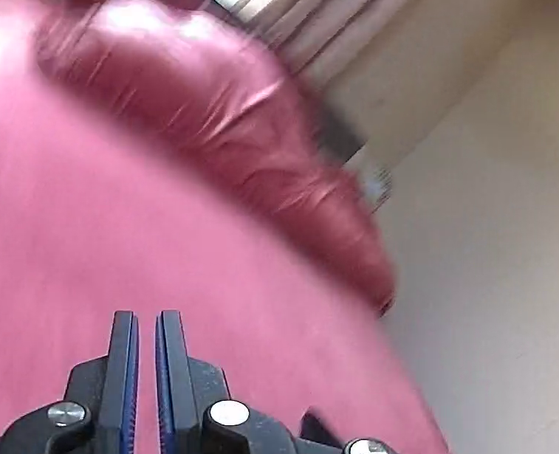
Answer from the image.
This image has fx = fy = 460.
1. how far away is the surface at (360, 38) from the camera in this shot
The camera is separated from the surface at (360, 38) by 200.4 cm.
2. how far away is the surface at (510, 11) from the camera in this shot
The camera is separated from the surface at (510, 11) by 242.2 cm.
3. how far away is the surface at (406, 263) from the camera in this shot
The camera is separated from the surface at (406, 263) by 252.6 cm.
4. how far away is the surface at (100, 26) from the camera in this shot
The camera is separated from the surface at (100, 26) by 88.7 cm.
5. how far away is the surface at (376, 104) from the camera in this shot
The camera is separated from the surface at (376, 104) by 242.1 cm.
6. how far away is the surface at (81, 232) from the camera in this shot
The camera is separated from the surface at (81, 232) by 56.2 cm.
